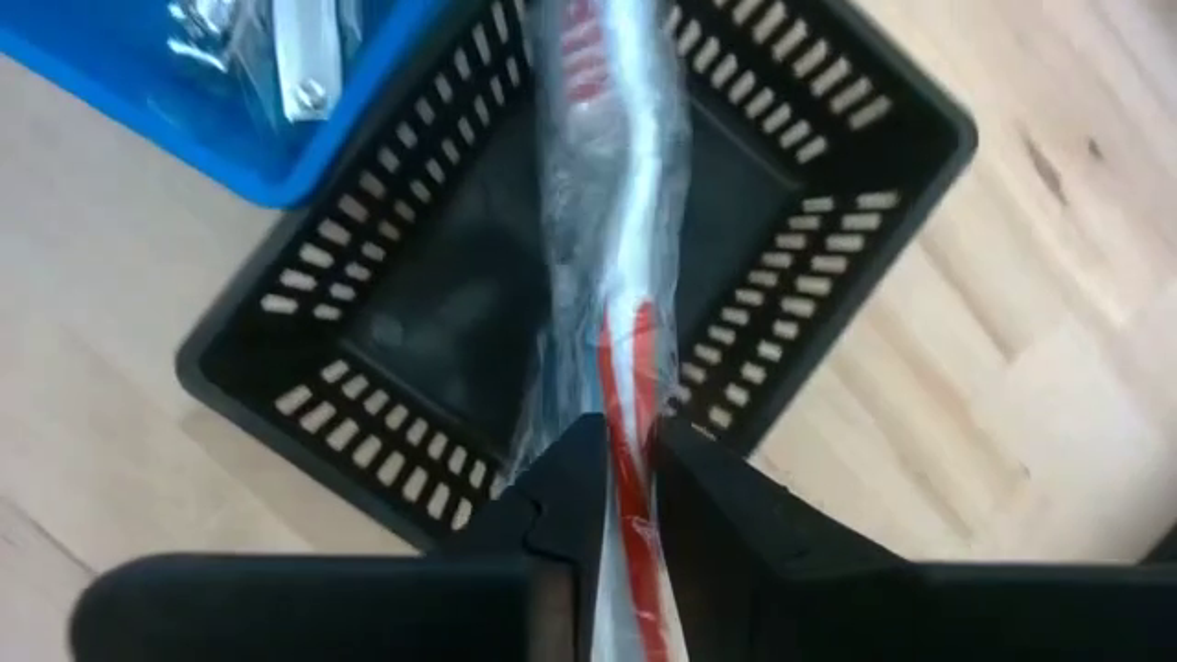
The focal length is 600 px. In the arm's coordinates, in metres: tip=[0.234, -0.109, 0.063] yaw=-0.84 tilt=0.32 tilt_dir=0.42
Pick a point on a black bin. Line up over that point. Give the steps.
Black bin: pixel (808, 166)
Spot straight below the gripper: (592, 381)
Offset right in the image ≈ 0.064 m
Offset up in the image ≈ 0.067 m
Image right, in the arm's axes = (cos(yaw), sin(yaw)) = (cos(-0.84), sin(-0.84)) = (0.667, -0.745)
Image up, in the arm's axes = (-sin(yaw), cos(yaw)) = (0.745, 0.667)
Move = offset right · image right + offset up · image up = 0.064 · (0.667, -0.745) + 0.067 · (0.745, 0.667) = (0.093, -0.003) m
Goal = tip + move = (0.234, -0.109) + (0.093, -0.003) = (0.327, -0.112) m
Length of the move = √(0.093² + (-0.003)²) = 0.093 m
Lined up to begin with (within 0.02 m)? 0.093 ≥ 0.02, so no
